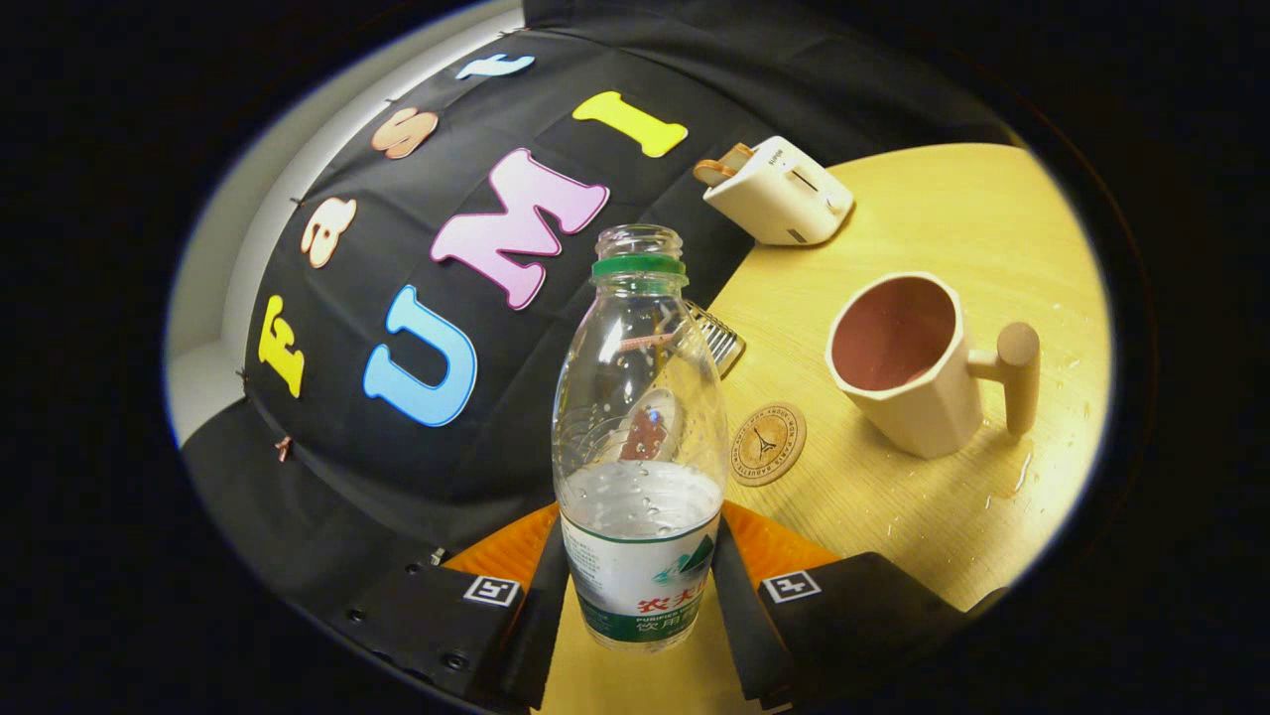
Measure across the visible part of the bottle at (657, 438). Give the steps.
True size ~ 5.7 cm
Edges: (553, 438), (726, 438)
Size in the image = 726 - 553 = 173 px
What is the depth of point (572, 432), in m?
0.097
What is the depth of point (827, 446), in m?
0.246
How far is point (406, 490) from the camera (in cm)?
68.1
